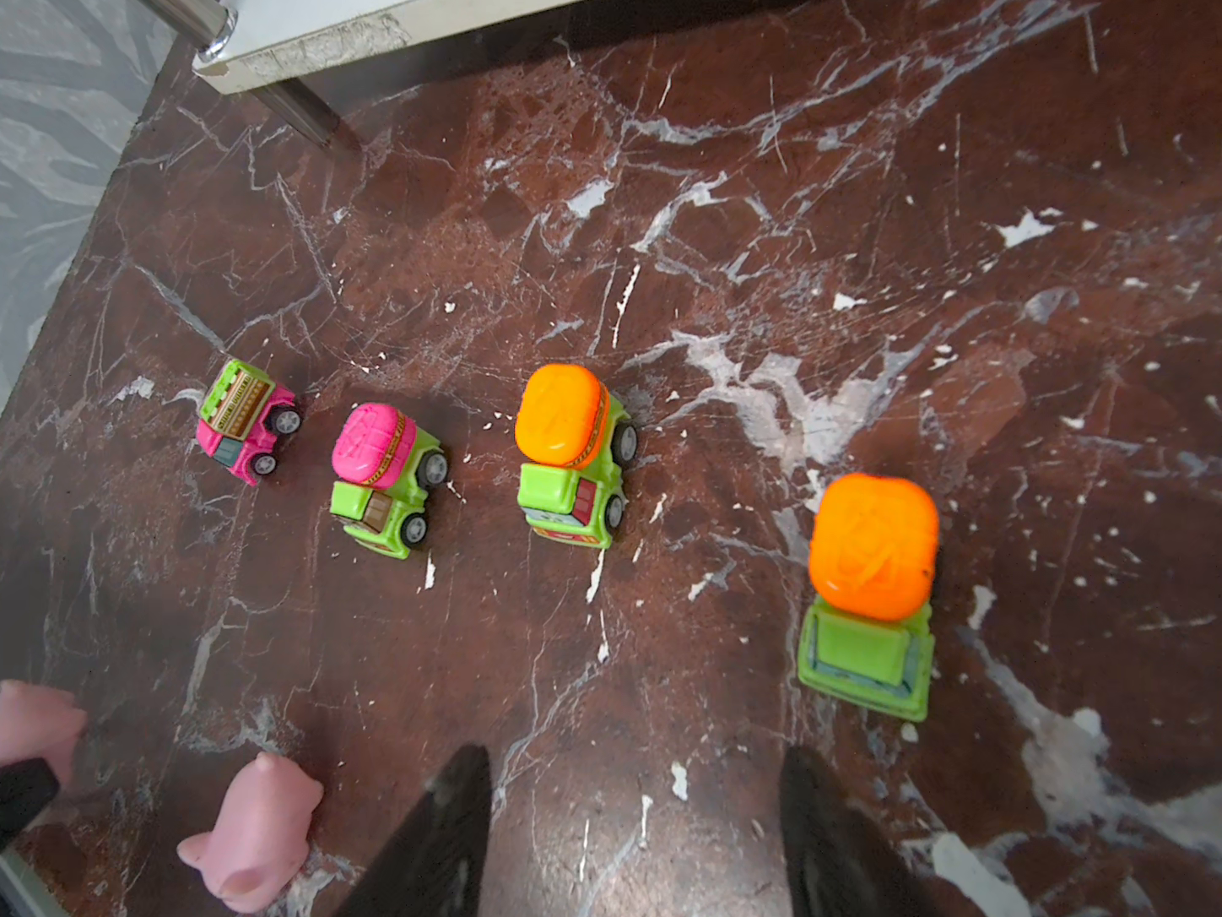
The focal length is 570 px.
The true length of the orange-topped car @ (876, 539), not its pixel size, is 5.0cm.
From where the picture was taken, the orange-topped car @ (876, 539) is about 12.3cm away.
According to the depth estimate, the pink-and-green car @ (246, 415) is 26.8cm from the camera.
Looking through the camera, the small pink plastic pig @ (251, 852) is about 19.4cm away.
